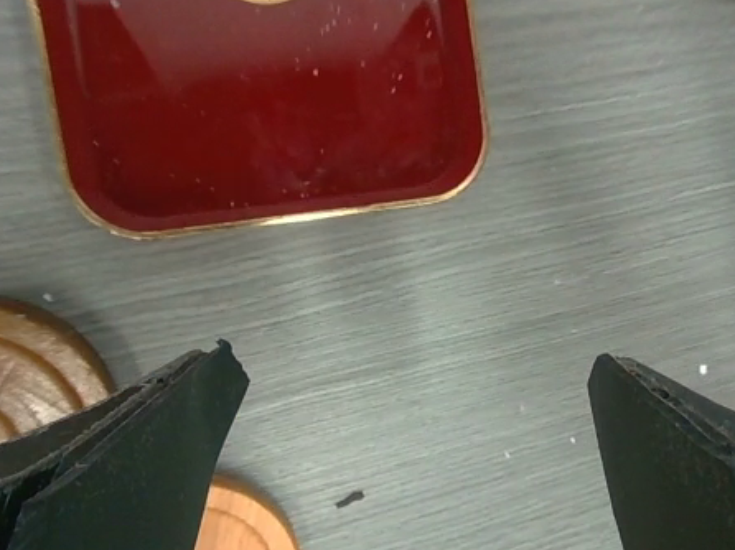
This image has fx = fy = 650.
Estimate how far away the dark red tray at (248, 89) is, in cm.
25.6
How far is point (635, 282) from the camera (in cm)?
32.0
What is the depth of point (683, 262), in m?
0.327
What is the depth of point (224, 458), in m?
0.273
